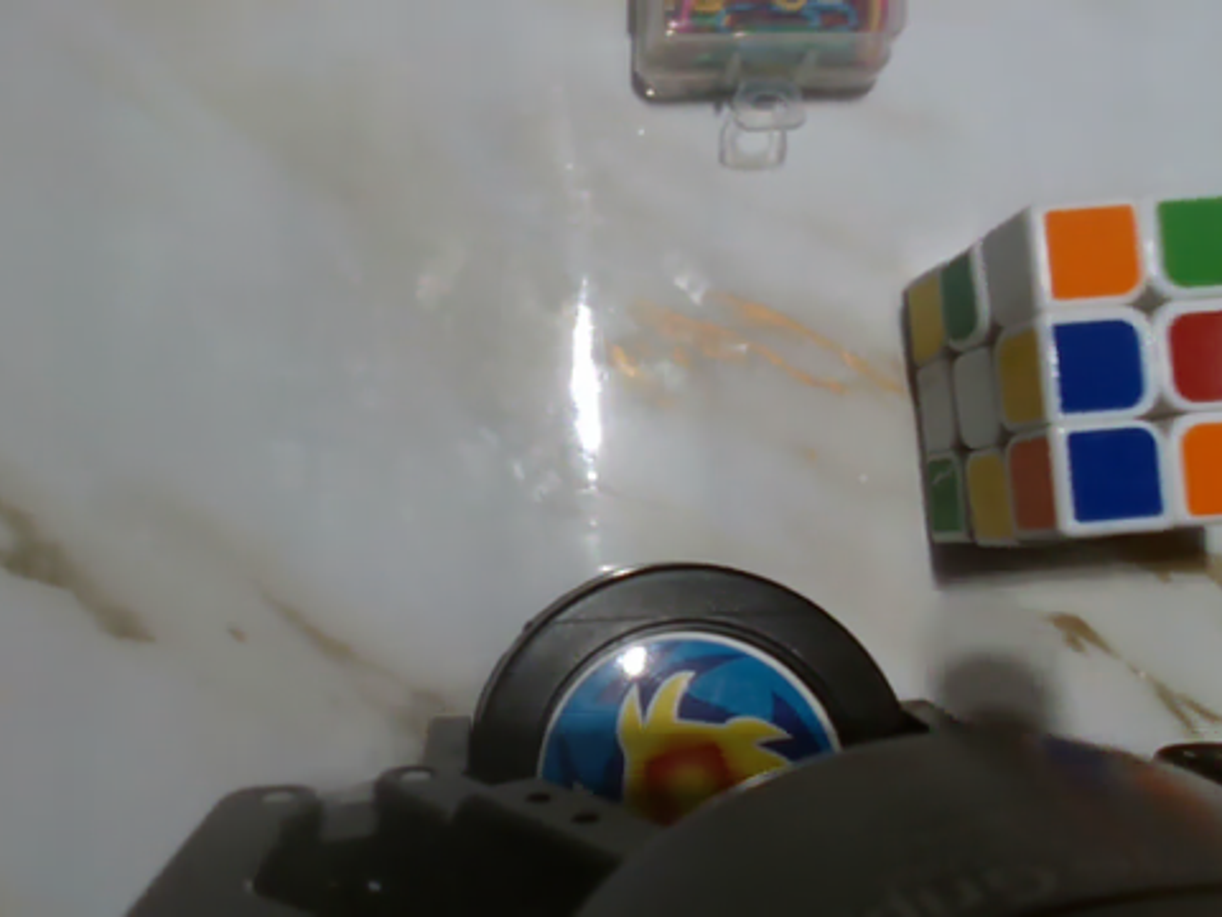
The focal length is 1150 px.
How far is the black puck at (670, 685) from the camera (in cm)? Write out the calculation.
Real size: about 6.2 cm
Opposite edges: (470, 764), (835, 621)
Size in pixels = sqrt((835 - 470)^2 + (764 - 621)^2) = 392 px
Distance from the camera = focal length * real size / size in pixels = 1150 * 6.2 / 392 = 18.2 cm
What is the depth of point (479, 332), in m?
0.248
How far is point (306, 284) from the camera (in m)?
0.250
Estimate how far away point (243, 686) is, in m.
0.244
